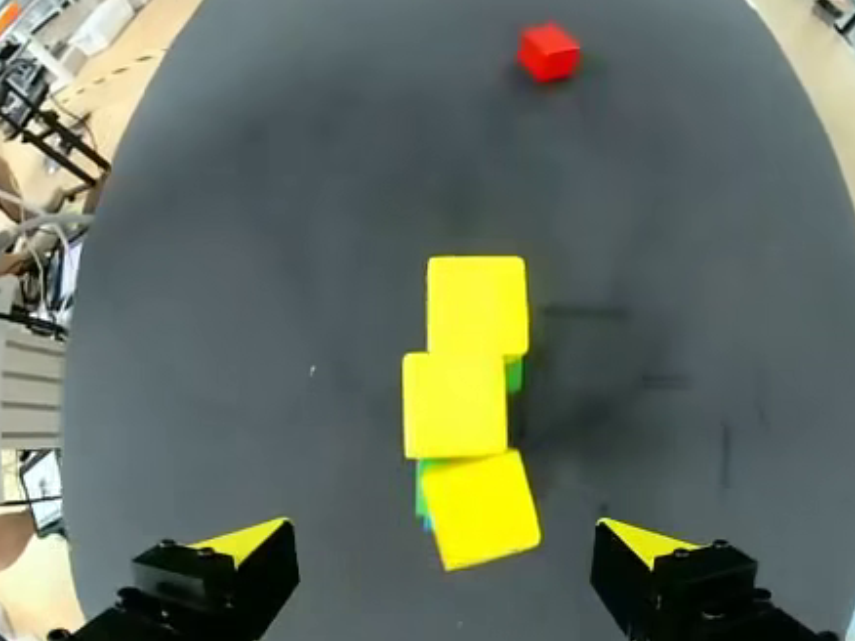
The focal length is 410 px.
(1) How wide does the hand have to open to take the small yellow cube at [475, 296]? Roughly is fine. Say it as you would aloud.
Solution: Three centimetres.
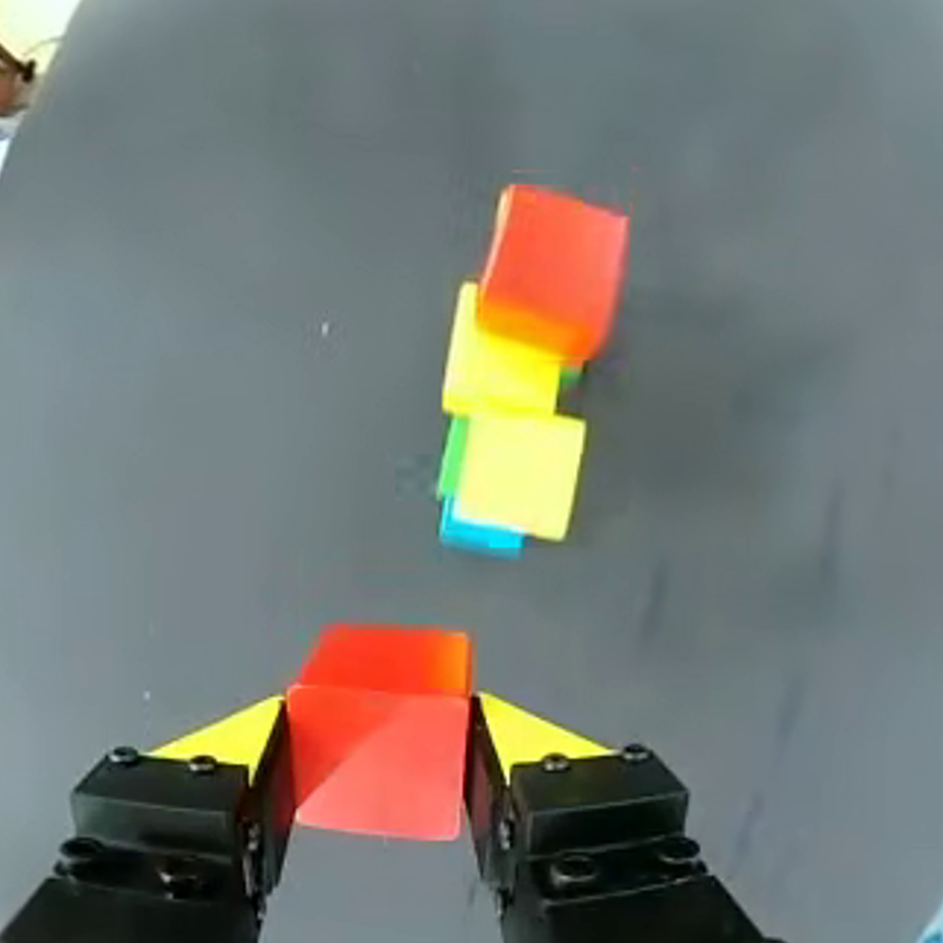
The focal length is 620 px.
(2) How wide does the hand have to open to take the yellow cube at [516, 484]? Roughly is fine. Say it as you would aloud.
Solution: Three centimetres.
